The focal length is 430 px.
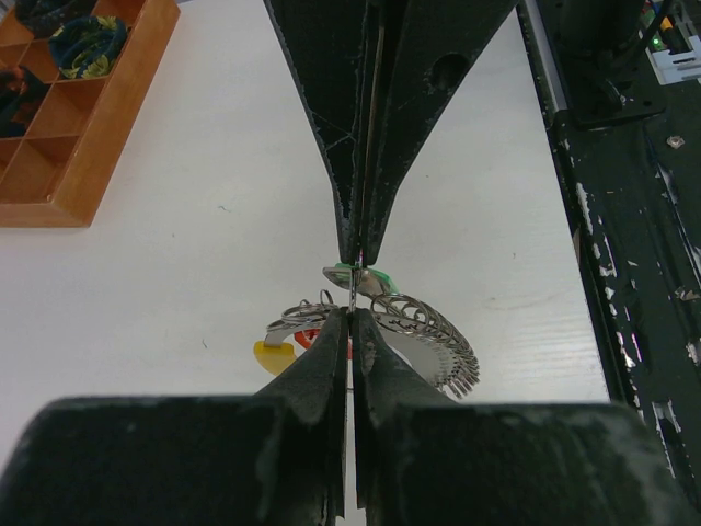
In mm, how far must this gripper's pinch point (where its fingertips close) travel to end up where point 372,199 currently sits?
47

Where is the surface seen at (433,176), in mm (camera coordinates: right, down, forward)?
(67, -76, 380)

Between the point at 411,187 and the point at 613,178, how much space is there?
16.2 cm

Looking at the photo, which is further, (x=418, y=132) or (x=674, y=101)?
(x=674, y=101)

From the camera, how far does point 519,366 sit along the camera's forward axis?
0.298 m

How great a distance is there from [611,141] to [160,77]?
51.9 centimetres

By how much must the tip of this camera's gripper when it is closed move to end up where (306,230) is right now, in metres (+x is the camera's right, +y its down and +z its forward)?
(-0.044, -0.048, 0.239)

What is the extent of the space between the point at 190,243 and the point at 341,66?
1.198ft

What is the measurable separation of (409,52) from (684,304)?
0.991 ft

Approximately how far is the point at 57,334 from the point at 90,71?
0.993 feet

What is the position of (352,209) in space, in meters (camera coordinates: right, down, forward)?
(-0.001, -0.015, 0.124)

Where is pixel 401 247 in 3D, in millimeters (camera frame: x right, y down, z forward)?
(37, -13, 358)

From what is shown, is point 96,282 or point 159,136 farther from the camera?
point 159,136

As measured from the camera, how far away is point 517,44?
42.3cm

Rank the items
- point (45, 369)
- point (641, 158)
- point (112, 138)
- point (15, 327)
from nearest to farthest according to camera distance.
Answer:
point (641, 158)
point (45, 369)
point (15, 327)
point (112, 138)

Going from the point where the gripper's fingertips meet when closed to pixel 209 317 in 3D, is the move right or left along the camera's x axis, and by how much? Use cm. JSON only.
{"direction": "left", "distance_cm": 12.7}

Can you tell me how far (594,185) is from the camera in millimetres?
338

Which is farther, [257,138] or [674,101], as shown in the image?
[257,138]

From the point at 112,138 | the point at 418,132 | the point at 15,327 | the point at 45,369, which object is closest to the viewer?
the point at 418,132

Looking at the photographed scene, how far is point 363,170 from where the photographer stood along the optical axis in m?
0.113

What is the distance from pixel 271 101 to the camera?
473 millimetres

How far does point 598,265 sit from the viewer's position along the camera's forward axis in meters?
0.313

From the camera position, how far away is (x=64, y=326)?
0.409 metres

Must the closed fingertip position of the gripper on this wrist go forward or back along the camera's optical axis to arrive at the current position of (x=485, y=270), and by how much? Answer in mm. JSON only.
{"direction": "forward", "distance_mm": 184}

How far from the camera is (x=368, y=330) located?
119 mm

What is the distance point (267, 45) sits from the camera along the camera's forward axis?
1.695 feet

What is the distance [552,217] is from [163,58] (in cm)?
52.0
